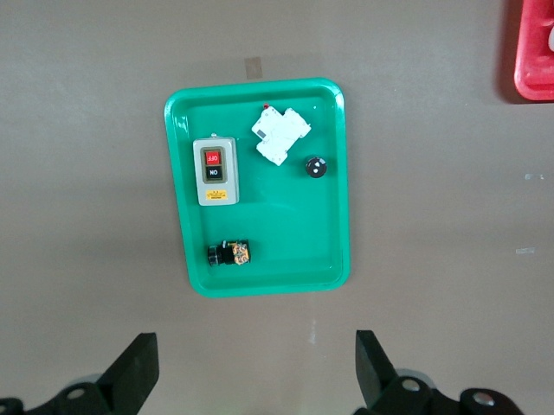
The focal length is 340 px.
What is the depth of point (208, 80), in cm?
50.2
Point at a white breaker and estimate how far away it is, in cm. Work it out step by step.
Location: (278, 130)
Endpoints: (260, 151), (295, 111)
Span in the image = √((295 - 260)² + (151 - 111)²) = 53 px
True span ≈ 7.7 cm
Distance from the camera = focal length × true span / span in the image = 340 × 7.7 / 53 = 49.4 cm
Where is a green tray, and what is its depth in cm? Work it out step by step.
Location: (291, 215)
Endpoints: (252, 83), (268, 293)
Span in the image = √((268 - 252)² + (293 - 83)²) = 211 px
True span ≈ 33.2 cm
Distance from the camera = focal length × true span / span in the image = 340 × 33.2 / 211 = 53.5 cm
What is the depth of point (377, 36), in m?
0.48
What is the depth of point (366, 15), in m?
0.48
